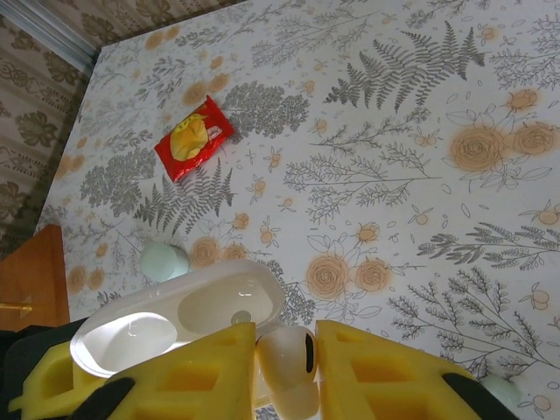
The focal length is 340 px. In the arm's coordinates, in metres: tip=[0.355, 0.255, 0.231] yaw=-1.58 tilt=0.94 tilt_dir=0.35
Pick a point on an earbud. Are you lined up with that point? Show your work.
Earbud: at (282, 363)
Spot straight below the gripper: (286, 339)
Gap right in the picture ≈ 0.000 m
Gap up in the picture ≈ -0.006 m
Picture right, in the arm's axes = (cos(yaw), sin(yaw)) = (cos(-1.58), sin(-1.58)) = (-0.009, -1.000)
Picture up, in the arm's axes = (-sin(yaw), cos(yaw)) = (1.000, -0.009)
Move = gap right * picture right + gap up * picture up = 0.000 * (-0.009, -1.000) + (-0.006) * (1.000, -0.009) = (-0.006, 0.000) m
Goal = tip + move = (0.355, 0.255) + (-0.006, 0.000) = (0.349, 0.255) m
Length of the move = sqrt((-0.006)^2 + 0.000^2) = 0.006 m
Lined up (within 0.02 m)? 0.006 < 0.02, so yes
